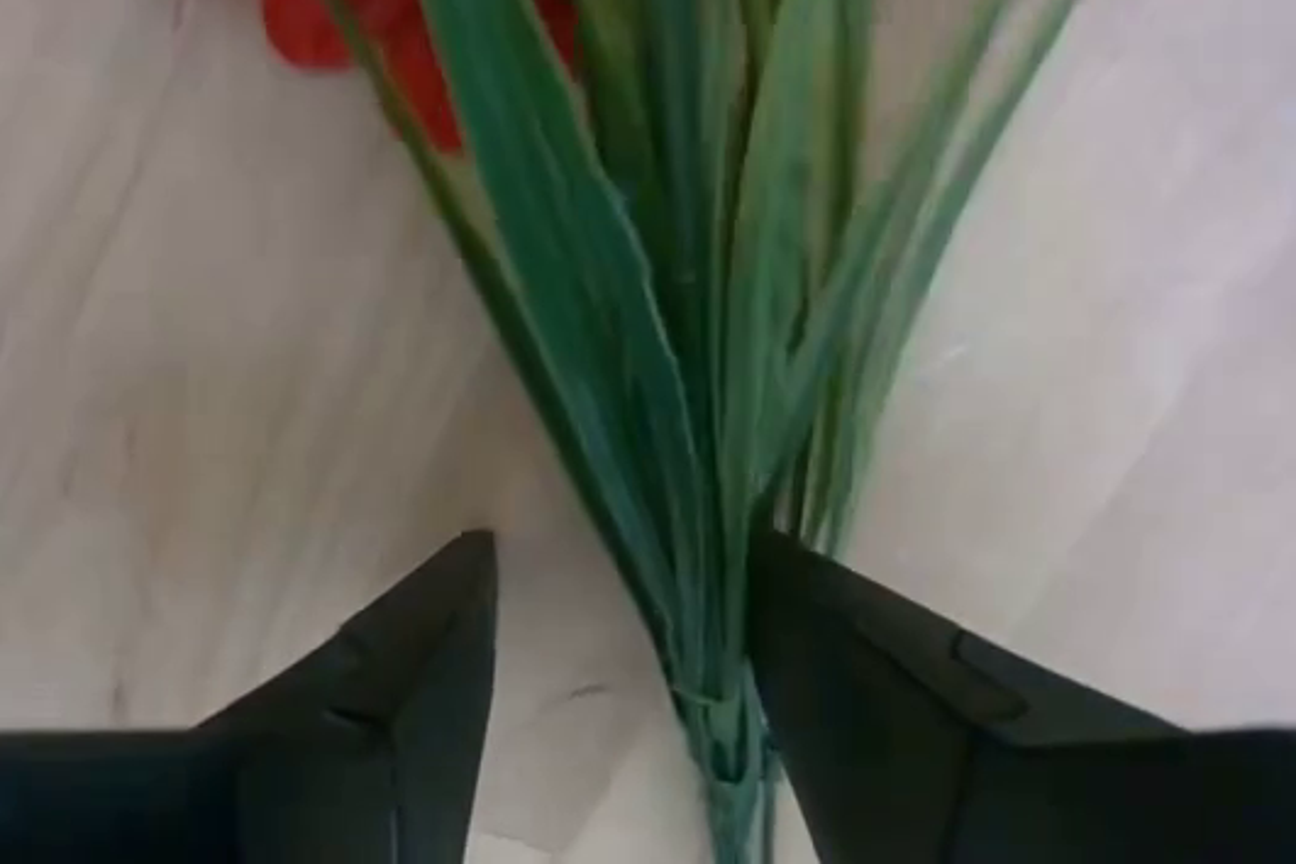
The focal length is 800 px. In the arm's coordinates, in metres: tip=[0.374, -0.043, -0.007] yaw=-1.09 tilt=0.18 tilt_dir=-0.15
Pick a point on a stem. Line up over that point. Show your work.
Stem: pixel (726, 733)
Going straight down, the gripper lands at: (619, 564)
Gap right in the picture: about 0.016 m
Gap up in the picture: about -0.025 m
Picture right, in the arm's axes = (cos(yaw), sin(yaw)) = (cos(-1.09), sin(-1.09)) = (0.462, -0.887)
Picture up, in the arm's axes = (-sin(yaw), cos(yaw)) = (0.887, 0.462)
Move = gap right * picture right + gap up * picture up = 0.016 * (0.462, -0.887) + (-0.025) * (0.887, 0.462) = (-0.015, -0.026) m
Target = tip + move = (0.374, -0.043) + (-0.015, -0.026) = (0.359, -0.069) m
Length of the move = sqrt((-0.015)^2 + (-0.026)^2) = 0.030 m
Already lined up (within 0.02 m)? 0.030 >= 0.02, so no
